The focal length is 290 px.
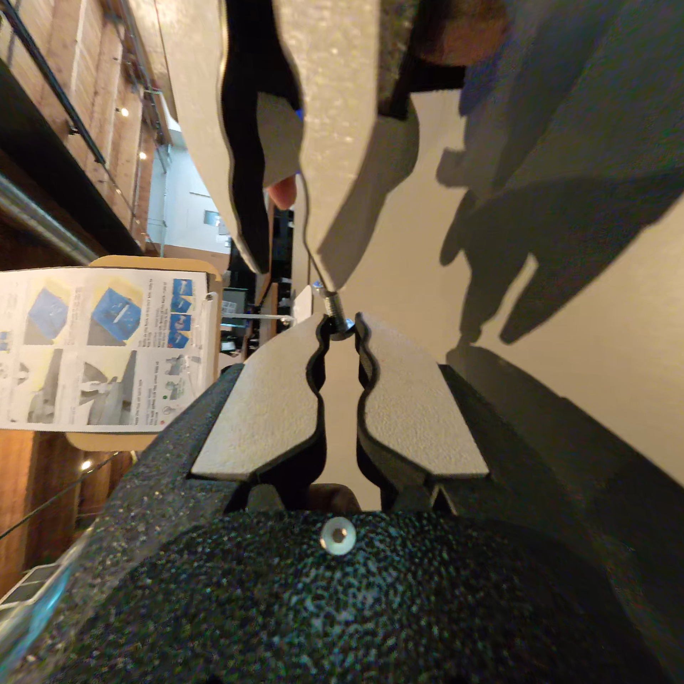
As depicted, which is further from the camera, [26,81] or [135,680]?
[26,81]

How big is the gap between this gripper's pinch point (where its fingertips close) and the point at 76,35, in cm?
678.8

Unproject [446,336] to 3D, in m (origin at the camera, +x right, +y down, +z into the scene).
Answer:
(0.061, -0.003, 0.167)

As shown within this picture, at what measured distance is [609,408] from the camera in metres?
0.093

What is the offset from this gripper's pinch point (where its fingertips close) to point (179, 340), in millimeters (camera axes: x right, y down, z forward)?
(-289, 7, 364)

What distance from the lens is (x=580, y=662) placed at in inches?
1.50

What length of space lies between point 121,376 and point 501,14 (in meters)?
0.606

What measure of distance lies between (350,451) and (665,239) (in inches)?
10.33

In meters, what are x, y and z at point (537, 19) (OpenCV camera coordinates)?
(0.085, -0.140, 0.125)

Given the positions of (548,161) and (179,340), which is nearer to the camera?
(548,161)

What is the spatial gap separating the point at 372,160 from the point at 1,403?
2.438 ft

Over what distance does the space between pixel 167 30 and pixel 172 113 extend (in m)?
0.020

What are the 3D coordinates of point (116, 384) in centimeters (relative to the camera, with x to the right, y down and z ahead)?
(-38.2, 7.2, 48.6)

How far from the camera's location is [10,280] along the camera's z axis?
0.528 meters

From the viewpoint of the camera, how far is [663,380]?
0.082 metres

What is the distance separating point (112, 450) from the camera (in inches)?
18.93

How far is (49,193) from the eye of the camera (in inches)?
122.17

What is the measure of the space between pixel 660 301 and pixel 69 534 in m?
6.752

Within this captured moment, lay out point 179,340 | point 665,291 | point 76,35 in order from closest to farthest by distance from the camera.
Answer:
point 665,291
point 179,340
point 76,35

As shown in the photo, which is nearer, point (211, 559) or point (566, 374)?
point (211, 559)

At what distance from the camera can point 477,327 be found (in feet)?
0.476

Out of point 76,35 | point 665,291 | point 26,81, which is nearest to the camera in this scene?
point 665,291

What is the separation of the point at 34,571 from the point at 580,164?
534.1 cm

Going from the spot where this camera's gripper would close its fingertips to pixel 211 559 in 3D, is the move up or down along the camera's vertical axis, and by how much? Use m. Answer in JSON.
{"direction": "down", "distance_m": 0.045}

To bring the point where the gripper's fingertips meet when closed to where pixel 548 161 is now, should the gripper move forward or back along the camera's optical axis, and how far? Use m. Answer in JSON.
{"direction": "back", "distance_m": 0.027}

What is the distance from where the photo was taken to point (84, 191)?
309.8 cm

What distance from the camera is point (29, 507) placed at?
3.483 meters
